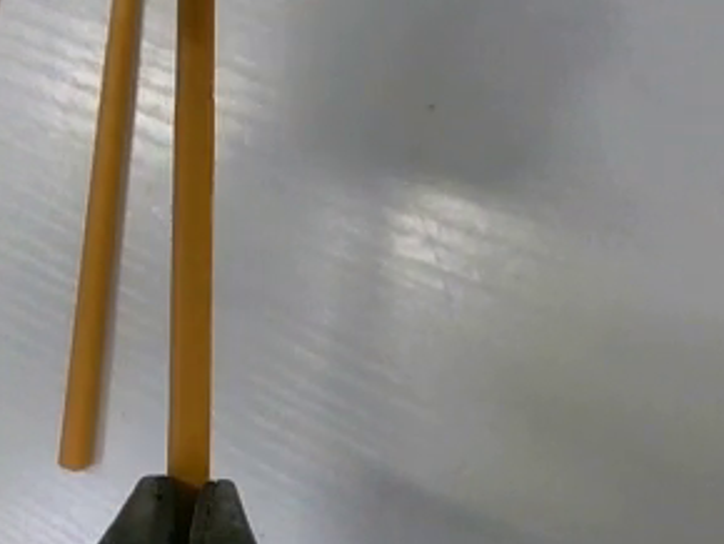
Camera distance of the thin orange stick near (195, 160)?
Options: 14.1 centimeters | 4.5 centimeters | 8.0 centimeters | 2.5 centimeters
=> 14.1 centimeters
Based on this photo, what's the distance between the spot at pixel (690, 465) and the thin orange stick near (195, 160)?
Options: 34.2 centimeters | 12.9 centimeters | 21.0 centimeters
=> 12.9 centimeters
Guess how far the spot at pixel (690, 465) is from the lens.
Options: 45.6 centimeters | 98.0 centimeters | 21.2 centimeters
=> 21.2 centimeters
what is distance of the spot at pixel (166, 248) to the camera
Options: 23.3 centimeters | 35.6 centimeters
=> 23.3 centimeters
For this image, determine the depth of the spot at pixel (585, 462).
Options: 61.3 centimeters | 36.3 centimeters | 21.5 centimeters
=> 21.5 centimeters
